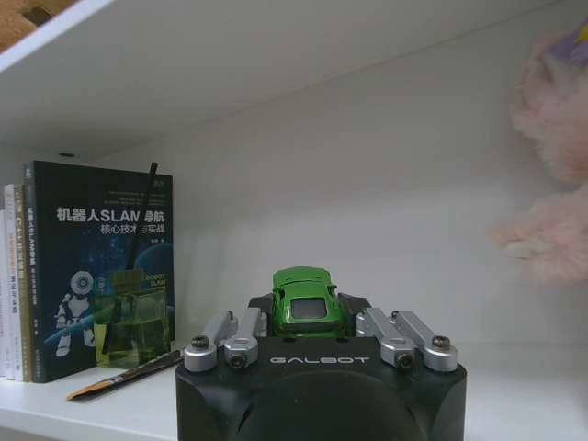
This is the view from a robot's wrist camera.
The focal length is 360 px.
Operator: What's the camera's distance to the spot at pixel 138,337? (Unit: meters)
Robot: 0.416 meters
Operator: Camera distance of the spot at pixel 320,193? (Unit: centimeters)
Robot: 45.2 centimeters
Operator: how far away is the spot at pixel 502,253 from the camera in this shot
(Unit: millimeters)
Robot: 359 millimeters
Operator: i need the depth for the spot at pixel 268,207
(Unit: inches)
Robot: 19.1 inches
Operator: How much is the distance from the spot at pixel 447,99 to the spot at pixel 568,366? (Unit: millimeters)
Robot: 272 millimeters
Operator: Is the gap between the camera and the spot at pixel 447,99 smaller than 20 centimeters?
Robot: no
